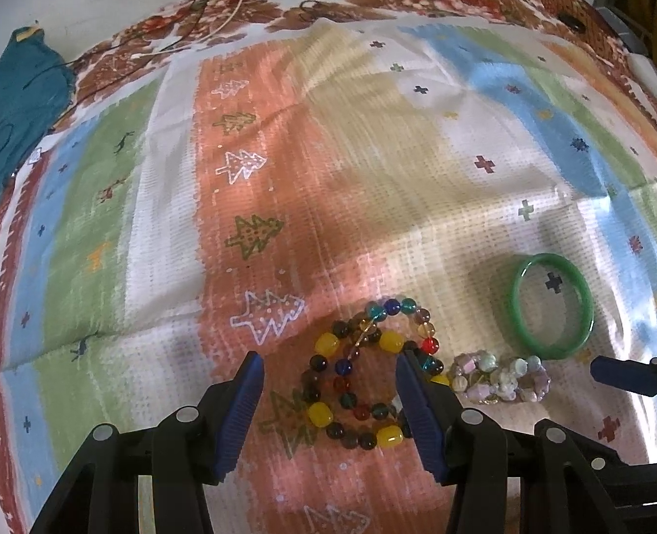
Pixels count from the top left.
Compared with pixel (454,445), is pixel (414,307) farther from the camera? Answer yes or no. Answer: yes
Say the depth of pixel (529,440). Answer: 6.3 centimetres
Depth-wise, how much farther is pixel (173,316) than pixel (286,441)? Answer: 2.7 centimetres
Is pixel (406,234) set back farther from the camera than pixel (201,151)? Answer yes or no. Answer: no
